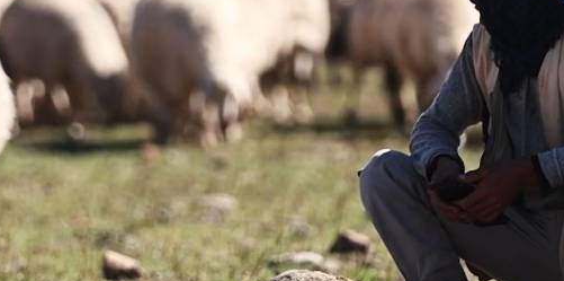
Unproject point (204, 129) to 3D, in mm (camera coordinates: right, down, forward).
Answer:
(-751, -109, 34619)

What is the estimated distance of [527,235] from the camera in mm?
12599

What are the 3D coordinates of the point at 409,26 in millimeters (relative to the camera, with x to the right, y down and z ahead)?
(1320, -1180, 37219)

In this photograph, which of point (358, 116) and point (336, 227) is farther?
point (358, 116)

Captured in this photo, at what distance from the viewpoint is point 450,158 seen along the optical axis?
40.8 ft

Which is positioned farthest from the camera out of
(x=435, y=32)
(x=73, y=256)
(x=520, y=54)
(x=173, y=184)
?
(x=435, y=32)

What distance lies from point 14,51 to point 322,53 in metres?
7.76

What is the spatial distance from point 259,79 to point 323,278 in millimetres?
29466

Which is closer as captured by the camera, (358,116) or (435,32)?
(435,32)

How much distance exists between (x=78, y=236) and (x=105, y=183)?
19.5 feet

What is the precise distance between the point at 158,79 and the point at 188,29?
0.98 meters

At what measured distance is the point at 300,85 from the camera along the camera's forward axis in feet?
145

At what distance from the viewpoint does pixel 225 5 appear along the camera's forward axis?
35945 millimetres

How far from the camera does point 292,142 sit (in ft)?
116

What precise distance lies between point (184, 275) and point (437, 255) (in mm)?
6819

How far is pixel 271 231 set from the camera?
74.5 feet

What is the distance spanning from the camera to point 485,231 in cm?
1260

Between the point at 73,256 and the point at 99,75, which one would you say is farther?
the point at 99,75

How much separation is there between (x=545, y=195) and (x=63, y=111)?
91.8 feet

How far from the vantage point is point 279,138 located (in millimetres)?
36422

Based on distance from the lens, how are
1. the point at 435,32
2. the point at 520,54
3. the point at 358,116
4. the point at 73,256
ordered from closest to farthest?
the point at 520,54
the point at 73,256
the point at 435,32
the point at 358,116

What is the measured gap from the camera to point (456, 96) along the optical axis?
1293 cm

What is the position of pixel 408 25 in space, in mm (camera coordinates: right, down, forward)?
(1309, -1193, 37250)
